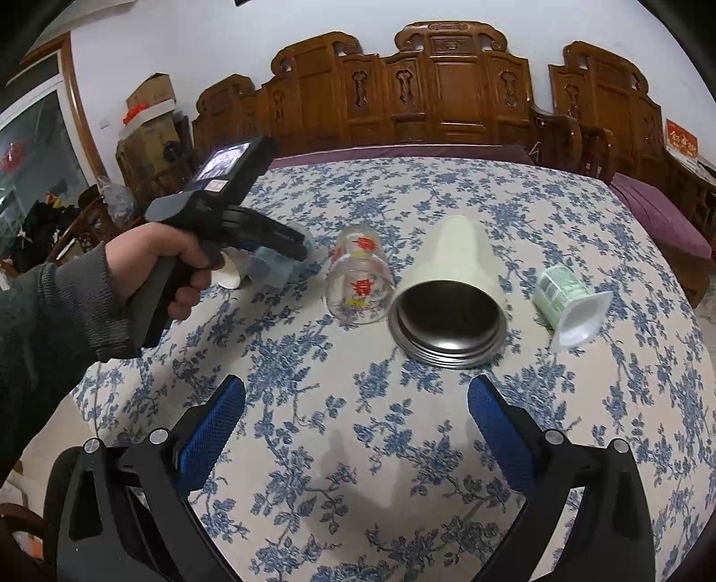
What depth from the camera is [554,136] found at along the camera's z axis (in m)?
0.59

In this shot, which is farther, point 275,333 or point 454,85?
point 454,85

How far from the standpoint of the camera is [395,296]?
0.622 ft

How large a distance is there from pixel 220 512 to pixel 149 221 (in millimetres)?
246

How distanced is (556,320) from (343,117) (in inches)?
53.91

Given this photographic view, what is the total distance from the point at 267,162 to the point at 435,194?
322mm

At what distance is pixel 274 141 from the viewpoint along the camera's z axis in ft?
0.73

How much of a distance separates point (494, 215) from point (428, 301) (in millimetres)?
260

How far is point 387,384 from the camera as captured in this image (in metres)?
0.22

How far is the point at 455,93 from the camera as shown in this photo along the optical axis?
915mm

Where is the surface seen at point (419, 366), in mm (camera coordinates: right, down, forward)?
(54, 55, 228)

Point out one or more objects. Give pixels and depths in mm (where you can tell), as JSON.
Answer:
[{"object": "printed glass", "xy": [358, 282]}, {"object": "green yogurt cup", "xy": [568, 300], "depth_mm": 178}, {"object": "cream steel-lined tumbler", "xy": [452, 305], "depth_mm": 218}]

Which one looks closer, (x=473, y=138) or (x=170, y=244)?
(x=170, y=244)

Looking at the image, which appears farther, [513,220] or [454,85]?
[454,85]

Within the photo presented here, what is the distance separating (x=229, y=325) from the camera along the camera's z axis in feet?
1.01

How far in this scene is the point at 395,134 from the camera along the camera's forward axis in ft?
3.69

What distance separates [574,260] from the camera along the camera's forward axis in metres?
0.28

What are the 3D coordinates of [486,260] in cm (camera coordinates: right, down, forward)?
(10.1, -3.2, 19.6)
